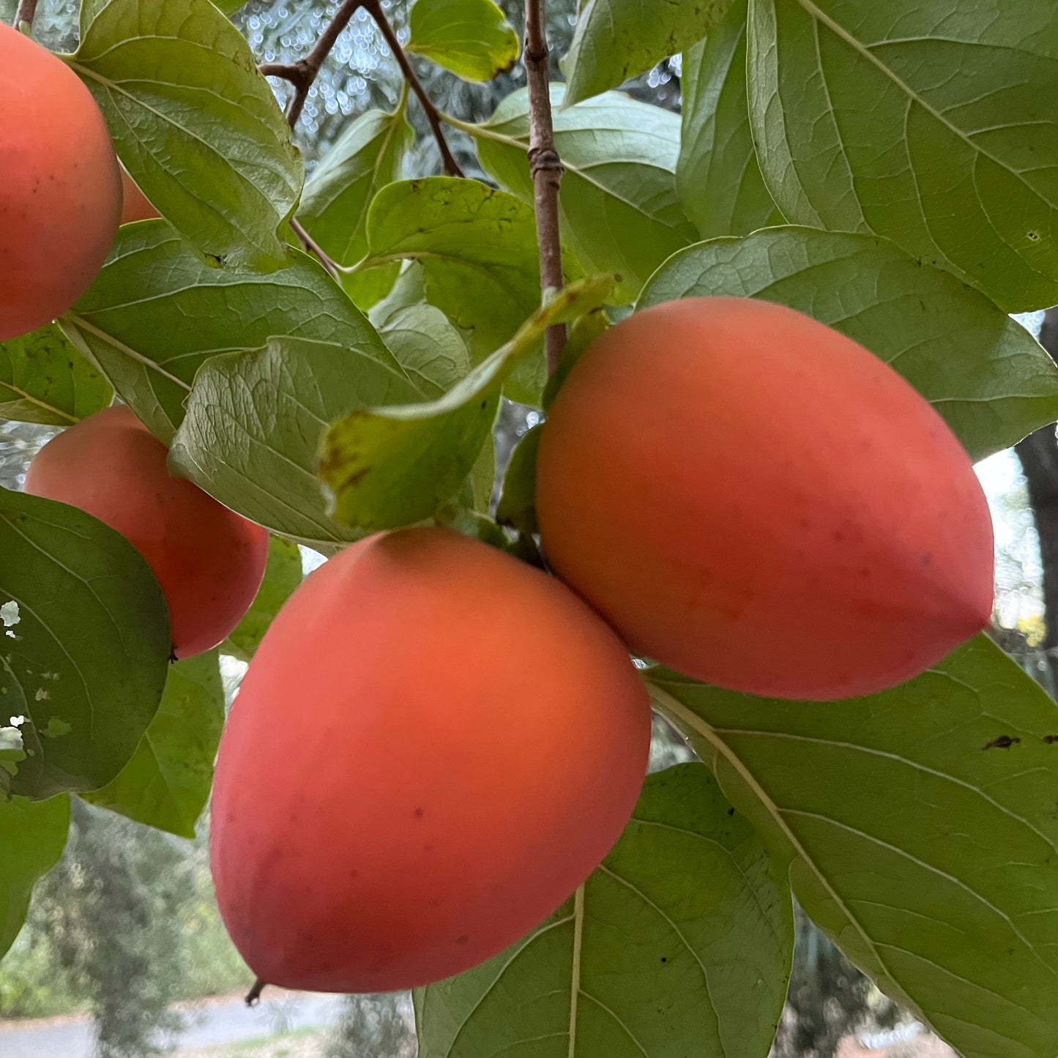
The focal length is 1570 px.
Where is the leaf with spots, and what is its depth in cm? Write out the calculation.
Position in the image: (192, 318)
Endpoints: (66, 332), (354, 306)
Apparent size = √((354 - 66)² + (332 - 306)²) = 289 px
Real size ≈ 6.5 cm
Depth = focal length × real size / apparent size = 1570 × 6.5 / 289 = 35.3 cm
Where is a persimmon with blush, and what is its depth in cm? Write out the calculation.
Position in the image: (419, 766)
Endpoints: (261, 979), (553, 579)
Apparent size = √((553 - 261)² + (979 - 579)²) = 495 px
Real size ≈ 7.8 cm
Depth = focal length × real size / apparent size = 1570 × 7.8 / 495 = 24.7 cm
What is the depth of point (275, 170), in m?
0.325
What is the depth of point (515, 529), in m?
0.289
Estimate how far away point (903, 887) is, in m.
0.323
